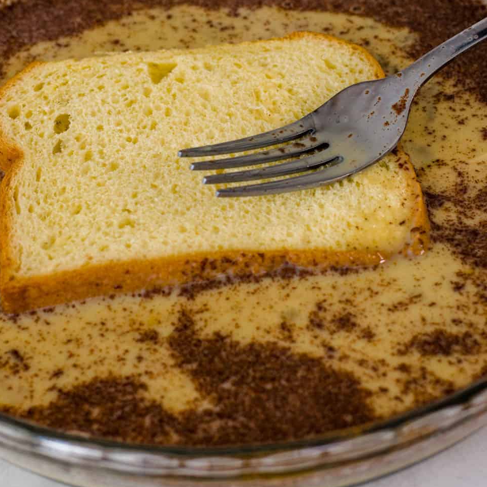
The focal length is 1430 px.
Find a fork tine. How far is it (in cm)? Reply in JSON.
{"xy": [260, 157], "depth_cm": 40.1}
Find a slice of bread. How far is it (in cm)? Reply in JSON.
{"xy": [152, 194], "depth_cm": 40.4}
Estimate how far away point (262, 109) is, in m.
0.426
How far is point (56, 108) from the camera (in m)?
0.431
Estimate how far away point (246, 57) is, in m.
0.441
